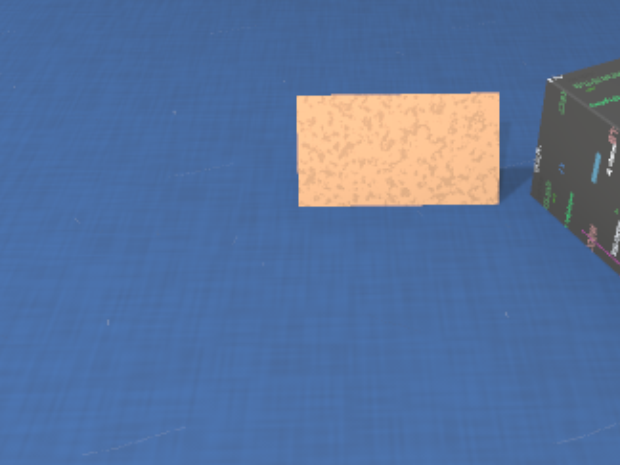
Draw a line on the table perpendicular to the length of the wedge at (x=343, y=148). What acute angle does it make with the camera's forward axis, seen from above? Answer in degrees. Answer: 2 deg.
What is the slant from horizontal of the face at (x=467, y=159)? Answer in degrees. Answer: 61 deg.
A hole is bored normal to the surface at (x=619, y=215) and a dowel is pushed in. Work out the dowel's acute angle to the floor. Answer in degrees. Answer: 0 deg.
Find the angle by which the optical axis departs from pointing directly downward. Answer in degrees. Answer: 50 deg.
